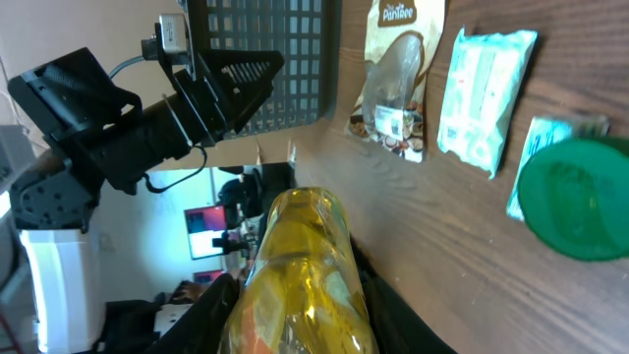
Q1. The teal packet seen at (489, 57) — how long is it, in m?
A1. Approximately 0.122 meters.

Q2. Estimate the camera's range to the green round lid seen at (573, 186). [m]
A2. Its depth is about 0.167 meters.

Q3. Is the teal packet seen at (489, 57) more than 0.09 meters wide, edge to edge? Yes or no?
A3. no

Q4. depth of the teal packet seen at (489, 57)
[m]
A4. Around 0.273 meters.

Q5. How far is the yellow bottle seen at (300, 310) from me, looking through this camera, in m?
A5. Somewhere near 0.083 meters.

